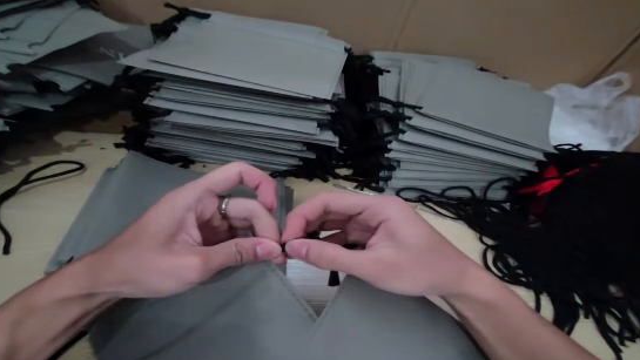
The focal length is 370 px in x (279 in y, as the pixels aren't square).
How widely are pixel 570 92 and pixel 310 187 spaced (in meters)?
0.435

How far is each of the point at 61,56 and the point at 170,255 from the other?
366 mm

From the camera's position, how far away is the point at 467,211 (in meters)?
0.459

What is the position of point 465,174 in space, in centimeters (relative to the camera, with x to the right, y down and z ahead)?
(17.7, -0.5, 46.3)

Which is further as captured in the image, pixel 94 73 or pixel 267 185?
pixel 94 73

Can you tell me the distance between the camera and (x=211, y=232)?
246 mm

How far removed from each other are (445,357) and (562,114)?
1.762 ft

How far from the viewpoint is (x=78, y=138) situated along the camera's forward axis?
460 millimetres

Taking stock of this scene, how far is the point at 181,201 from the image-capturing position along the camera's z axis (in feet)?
0.723

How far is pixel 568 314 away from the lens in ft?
1.170

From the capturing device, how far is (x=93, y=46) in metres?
0.454

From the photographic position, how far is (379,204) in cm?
23.6

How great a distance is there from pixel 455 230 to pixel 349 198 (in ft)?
0.814

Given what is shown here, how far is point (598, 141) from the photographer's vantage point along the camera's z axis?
1.972 ft

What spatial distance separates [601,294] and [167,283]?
16.99 inches

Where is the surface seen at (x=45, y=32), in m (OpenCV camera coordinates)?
(-0.267, -0.188, 0.373)

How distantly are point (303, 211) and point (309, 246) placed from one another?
0.104ft

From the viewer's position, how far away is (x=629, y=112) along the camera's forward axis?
57.4 cm

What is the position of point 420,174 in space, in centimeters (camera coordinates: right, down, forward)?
(11.8, -0.6, 45.0)
